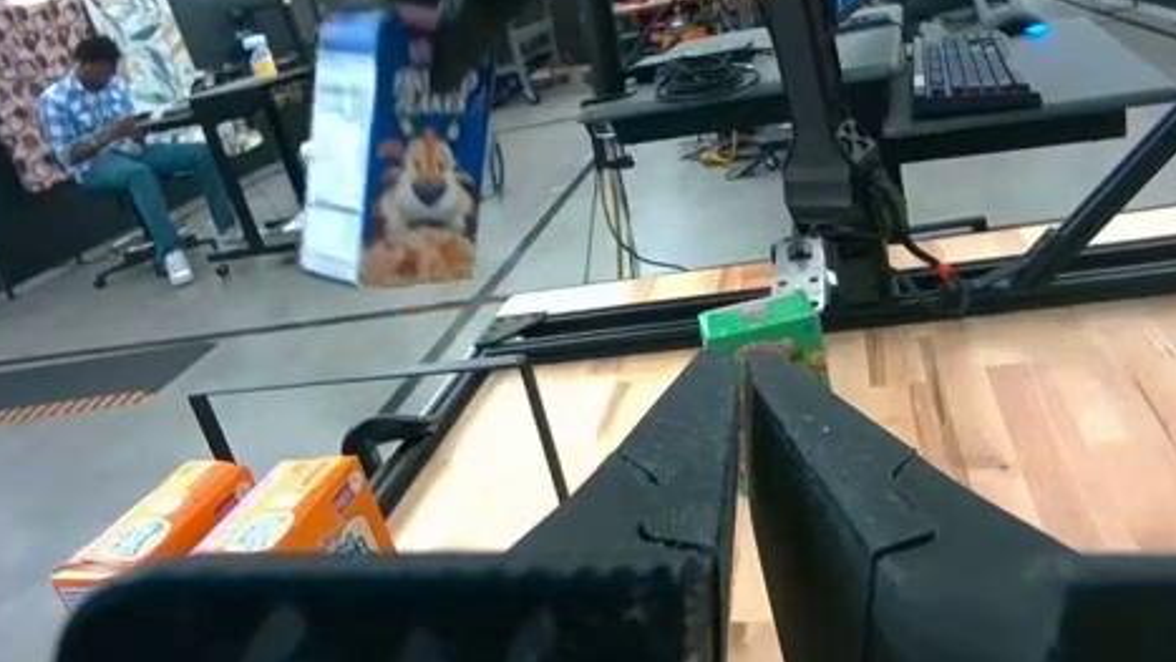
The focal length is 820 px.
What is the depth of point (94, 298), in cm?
448.4
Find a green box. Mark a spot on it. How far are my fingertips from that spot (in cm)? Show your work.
Where the fingertips would meet: pixel (739, 384), depth ≈ 11.0 cm
Green box: pixel (771, 323), depth ≈ 51.3 cm
Forward = object depth - fingertip depth = 51.3 - 11.0 = 40.3 cm
Right of the fingertips ≈ 5.7 cm
Down from the fingertips ≈ 3.2 cm
Distance = √(forward² + right² + down²) = √(40.3² + 5.7² + 3.2²) = 40.8 cm
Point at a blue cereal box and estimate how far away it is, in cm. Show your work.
Pixel: (396, 132)
Edges: (387, 285), (411, 11)
Size in the image = √((411 - 387)² + (285 - 11)²) = 275 px
True size ≈ 12.3 cm
Depth = focal length × true size / size in the image = 820 × 12.3 / 275 = 36.7 cm
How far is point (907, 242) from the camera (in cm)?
73.1
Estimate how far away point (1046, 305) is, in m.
0.690
